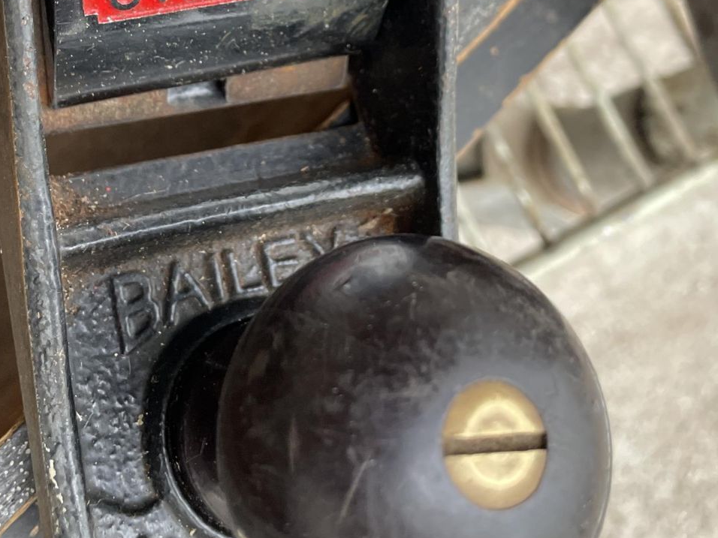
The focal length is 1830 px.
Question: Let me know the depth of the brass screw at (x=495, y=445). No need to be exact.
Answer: 20 centimetres

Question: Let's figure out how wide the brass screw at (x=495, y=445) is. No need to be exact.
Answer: 1 centimetre

